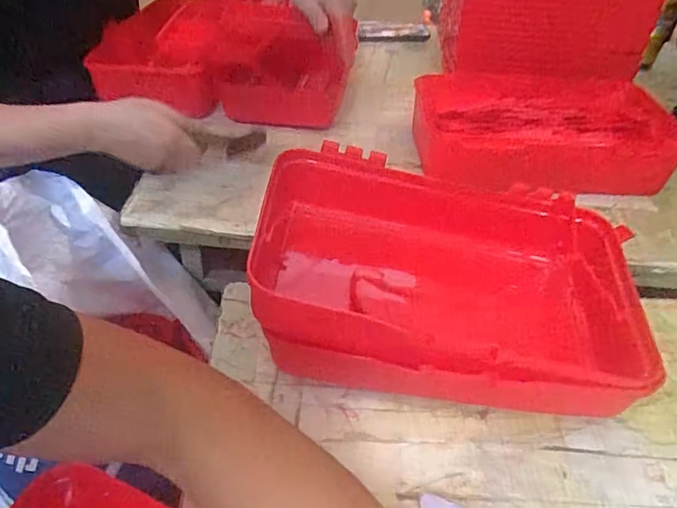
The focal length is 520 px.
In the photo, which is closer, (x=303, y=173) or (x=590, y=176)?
(x=303, y=173)

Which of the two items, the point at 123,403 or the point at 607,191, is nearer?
the point at 123,403

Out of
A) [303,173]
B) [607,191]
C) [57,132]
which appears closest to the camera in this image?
[303,173]

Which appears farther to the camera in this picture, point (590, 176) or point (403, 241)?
point (590, 176)

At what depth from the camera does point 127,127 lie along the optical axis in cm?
67.2

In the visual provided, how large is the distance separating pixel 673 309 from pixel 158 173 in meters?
0.669

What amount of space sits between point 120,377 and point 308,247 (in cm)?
32.8

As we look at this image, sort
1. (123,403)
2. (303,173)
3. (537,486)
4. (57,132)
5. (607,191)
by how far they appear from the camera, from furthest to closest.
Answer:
1. (607,191)
2. (57,132)
3. (303,173)
4. (537,486)
5. (123,403)

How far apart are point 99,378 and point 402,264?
394mm

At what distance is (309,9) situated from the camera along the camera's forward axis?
29.92 inches

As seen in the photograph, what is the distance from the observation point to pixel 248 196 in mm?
681

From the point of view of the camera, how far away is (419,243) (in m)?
0.592

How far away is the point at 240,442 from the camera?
0.963 feet

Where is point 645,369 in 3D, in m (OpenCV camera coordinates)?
(0.249, 0.094, 0.437)

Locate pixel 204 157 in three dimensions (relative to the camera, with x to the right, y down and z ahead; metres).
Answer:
(-0.185, -0.134, 0.708)

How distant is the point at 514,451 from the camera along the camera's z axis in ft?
1.564

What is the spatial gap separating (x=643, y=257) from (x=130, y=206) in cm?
65.7

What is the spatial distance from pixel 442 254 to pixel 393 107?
0.421 metres

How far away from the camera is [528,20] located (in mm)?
962

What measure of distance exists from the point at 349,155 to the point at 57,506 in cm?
39.5

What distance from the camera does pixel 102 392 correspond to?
0.271 metres

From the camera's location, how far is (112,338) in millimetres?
287

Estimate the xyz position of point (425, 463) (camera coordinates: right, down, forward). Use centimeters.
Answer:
(7.6, 18.4, 46.1)
